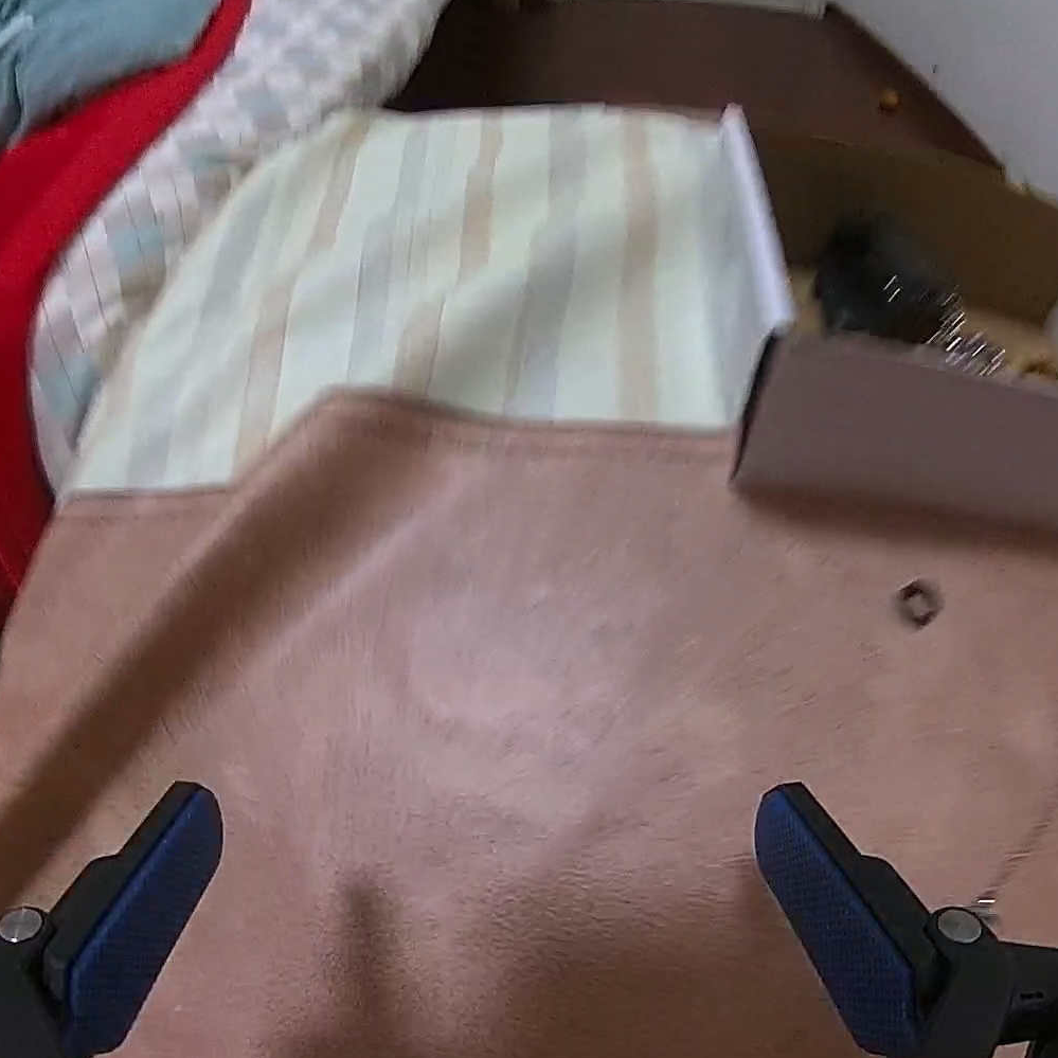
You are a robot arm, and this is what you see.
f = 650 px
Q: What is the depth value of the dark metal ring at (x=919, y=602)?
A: The depth is 16.9 centimeters.
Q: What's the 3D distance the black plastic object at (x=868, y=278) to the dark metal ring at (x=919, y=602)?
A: They're about 11.3 centimeters apart.
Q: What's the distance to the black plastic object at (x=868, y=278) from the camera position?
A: About 17.7 centimeters.
